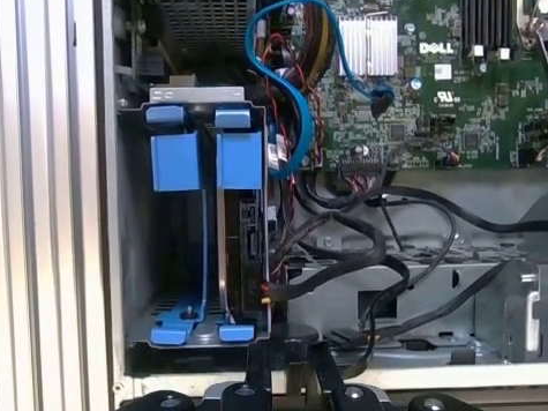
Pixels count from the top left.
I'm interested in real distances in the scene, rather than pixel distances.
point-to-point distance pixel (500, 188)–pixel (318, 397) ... 31.9 cm
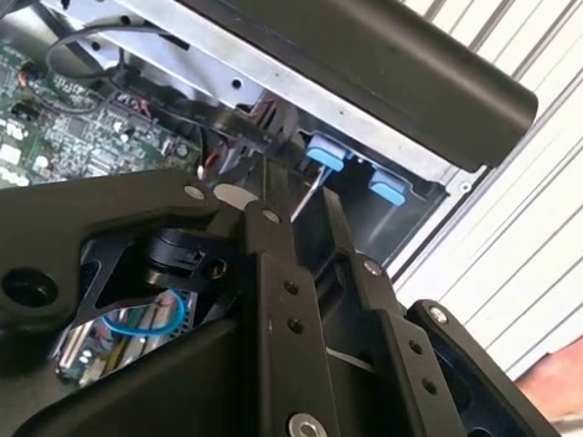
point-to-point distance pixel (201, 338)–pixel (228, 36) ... 12.3 cm
